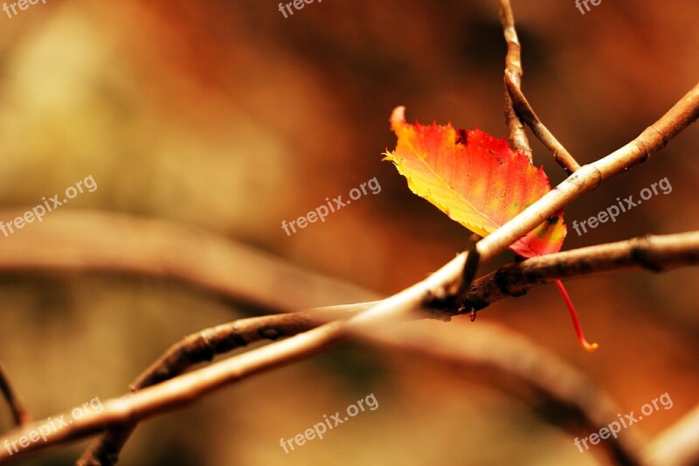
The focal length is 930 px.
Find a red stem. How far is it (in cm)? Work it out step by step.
Pixel: (575, 319)
Opposite edges: (557, 280), (591, 351)
Size in pixels = sqrt((591 - 557)^2 + (351 - 280)^2) = 79 px
Physical size ≈ 1.9 cm
Distance = focal length * physical size / size in pixels = 930 * 1.9 / 79 = 22.4 cm
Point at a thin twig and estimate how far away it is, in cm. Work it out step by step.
Pixel: (539, 127)
Opposite edges: (505, 73), (573, 171)
Size in pixels = sqrt((573 - 505)^2 + (171 - 73)^2) = 119 px
Physical size ≈ 2.9 cm
Distance = focal length * physical size / size in pixels = 930 * 2.9 / 119 = 22.7 cm
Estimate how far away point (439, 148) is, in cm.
22.8
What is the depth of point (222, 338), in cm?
23.2
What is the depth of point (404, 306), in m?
0.189
